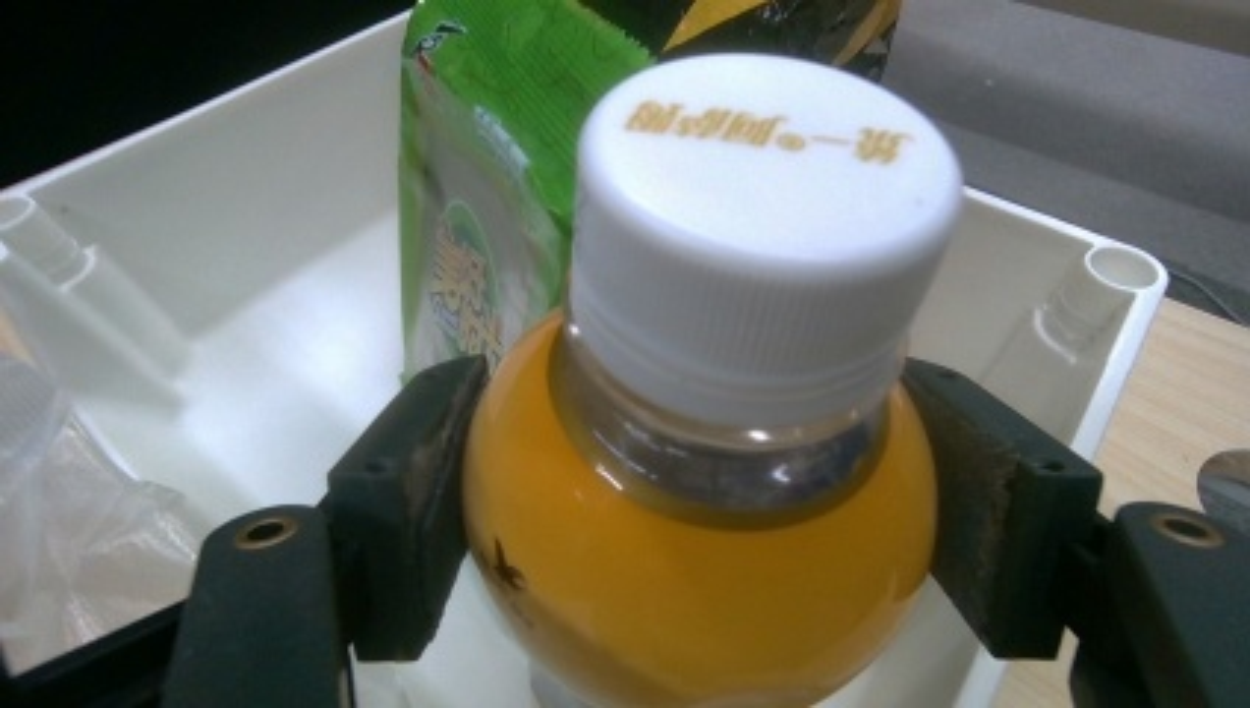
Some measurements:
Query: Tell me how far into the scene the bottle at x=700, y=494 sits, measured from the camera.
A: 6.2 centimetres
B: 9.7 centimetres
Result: A
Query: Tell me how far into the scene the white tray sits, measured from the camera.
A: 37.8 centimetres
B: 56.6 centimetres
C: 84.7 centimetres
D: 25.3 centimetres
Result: D
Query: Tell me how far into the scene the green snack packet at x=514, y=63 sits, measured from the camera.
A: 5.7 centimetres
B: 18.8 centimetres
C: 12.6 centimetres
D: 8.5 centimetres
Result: C
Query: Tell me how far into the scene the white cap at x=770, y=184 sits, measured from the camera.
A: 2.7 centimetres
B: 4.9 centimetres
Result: B
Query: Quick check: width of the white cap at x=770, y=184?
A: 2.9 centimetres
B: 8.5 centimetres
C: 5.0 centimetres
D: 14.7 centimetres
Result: A
